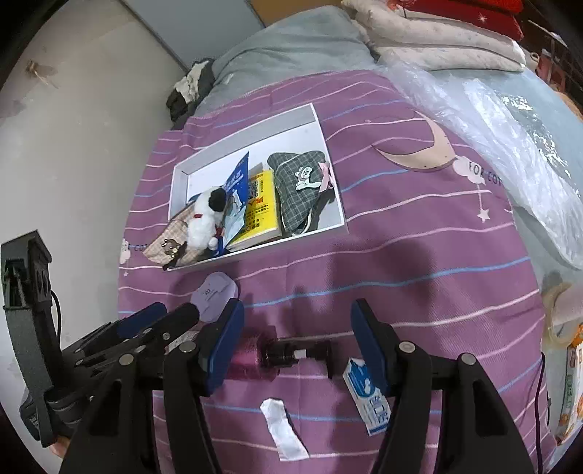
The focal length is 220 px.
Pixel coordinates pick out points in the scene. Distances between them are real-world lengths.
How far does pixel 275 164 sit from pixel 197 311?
7.73 inches

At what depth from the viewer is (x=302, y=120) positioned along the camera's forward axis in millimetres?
298

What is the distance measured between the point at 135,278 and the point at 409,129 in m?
0.49

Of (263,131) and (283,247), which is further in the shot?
(263,131)

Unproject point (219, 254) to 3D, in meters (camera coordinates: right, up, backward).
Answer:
(-0.095, -0.012, -0.265)

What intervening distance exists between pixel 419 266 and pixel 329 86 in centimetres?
34.0

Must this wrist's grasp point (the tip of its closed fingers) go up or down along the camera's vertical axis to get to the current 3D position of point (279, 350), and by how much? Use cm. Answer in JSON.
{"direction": "down", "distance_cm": 6.4}

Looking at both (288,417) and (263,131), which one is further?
(263,131)

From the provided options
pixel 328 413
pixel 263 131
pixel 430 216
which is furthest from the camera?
pixel 263 131

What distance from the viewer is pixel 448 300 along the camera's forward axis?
160 millimetres

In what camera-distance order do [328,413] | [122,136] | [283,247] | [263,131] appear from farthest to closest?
[122,136] > [263,131] > [283,247] > [328,413]

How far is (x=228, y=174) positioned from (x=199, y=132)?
0.601 ft

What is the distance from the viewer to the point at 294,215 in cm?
22.7

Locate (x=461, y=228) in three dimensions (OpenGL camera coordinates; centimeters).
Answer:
(16.8, 1.7, -18.3)

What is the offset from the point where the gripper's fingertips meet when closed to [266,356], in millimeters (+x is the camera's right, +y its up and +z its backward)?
(-31, -70, -64)

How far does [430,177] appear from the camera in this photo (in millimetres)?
210

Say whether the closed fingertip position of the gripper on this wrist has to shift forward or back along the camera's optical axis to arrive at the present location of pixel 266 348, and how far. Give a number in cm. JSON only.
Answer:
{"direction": "forward", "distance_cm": 6.9}

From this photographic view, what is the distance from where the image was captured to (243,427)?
178 millimetres

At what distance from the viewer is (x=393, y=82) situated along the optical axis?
298 mm

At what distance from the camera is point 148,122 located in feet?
1.87

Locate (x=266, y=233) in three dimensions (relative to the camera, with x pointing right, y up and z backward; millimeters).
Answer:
(-32, 12, -235)

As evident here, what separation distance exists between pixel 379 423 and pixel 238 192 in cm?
29.2

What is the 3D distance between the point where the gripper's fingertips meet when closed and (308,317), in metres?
0.10

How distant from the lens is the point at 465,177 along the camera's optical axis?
0.19 meters

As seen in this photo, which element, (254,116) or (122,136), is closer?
(254,116)

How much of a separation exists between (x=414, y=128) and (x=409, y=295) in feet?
0.68

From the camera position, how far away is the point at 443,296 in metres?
0.16
